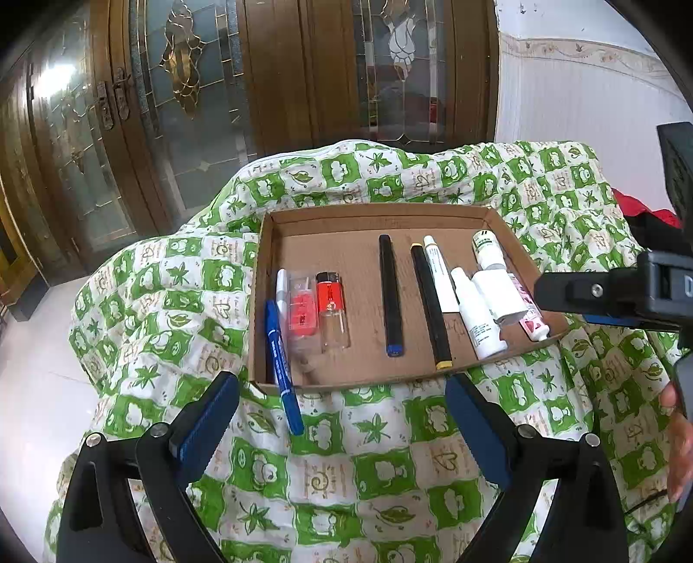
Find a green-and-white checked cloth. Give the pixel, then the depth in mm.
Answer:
(347,455), 173 mm

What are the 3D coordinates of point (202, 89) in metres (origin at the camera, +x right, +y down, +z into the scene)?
(-0.552, -0.817, 0.689)

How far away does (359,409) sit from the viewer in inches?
7.88

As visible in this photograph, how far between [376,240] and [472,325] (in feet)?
0.507

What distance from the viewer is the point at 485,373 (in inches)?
8.28

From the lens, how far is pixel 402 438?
0.590 feet

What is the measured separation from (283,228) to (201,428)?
0.269m

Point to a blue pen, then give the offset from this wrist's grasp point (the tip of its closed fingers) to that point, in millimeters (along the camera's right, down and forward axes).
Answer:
(282, 360), offset (-43, 9, 52)

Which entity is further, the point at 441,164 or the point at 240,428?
the point at 441,164

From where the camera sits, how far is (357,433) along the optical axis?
0.609ft

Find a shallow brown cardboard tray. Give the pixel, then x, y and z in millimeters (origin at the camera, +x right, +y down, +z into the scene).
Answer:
(368, 212), at (31, -103, 309)

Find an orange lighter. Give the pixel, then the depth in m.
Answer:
(331, 310), 0.239 m

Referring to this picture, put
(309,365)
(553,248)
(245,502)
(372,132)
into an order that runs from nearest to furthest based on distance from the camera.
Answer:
(245,502)
(309,365)
(553,248)
(372,132)

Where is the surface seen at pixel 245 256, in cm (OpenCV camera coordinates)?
(-10.7, -4.6, 27.6)

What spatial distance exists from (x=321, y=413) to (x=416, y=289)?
0.492 feet

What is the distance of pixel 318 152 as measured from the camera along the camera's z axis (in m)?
0.297

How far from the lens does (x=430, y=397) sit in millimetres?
202

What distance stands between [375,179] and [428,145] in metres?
0.849

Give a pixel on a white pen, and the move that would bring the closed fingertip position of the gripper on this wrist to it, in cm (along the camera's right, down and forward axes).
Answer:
[282,290], offset (-5.8, -4.2, 12.0)

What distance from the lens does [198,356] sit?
0.191 metres

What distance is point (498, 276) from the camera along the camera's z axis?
0.244m

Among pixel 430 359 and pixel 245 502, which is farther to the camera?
pixel 430 359
